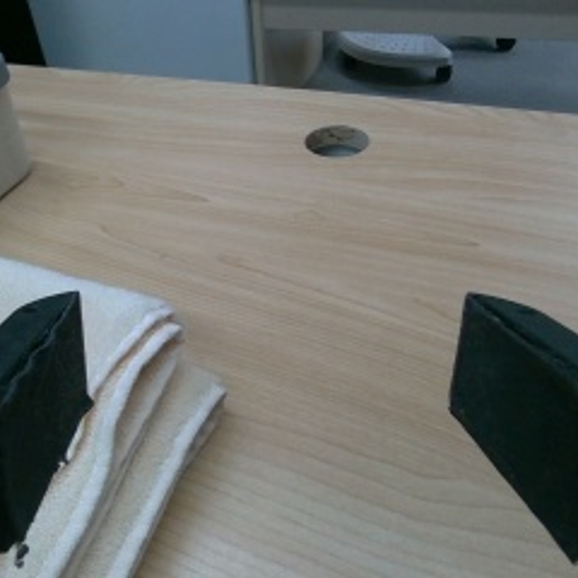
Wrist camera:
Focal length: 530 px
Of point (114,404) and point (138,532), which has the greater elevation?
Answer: Point (114,404).
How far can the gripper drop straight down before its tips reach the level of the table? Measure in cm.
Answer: 12.3 centimeters.
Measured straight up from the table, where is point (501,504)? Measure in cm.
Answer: 0.0 centimeters.
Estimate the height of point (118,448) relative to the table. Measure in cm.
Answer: 3.6 centimeters.
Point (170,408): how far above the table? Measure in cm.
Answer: 2.9 centimeters.
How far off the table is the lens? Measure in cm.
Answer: 20.5 centimeters.
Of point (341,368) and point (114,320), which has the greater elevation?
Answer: Point (114,320).
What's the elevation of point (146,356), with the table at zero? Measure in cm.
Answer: 5.4 centimeters.
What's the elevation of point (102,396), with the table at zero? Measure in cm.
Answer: 4.9 centimeters.
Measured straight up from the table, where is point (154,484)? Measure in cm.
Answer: 2.3 centimeters.
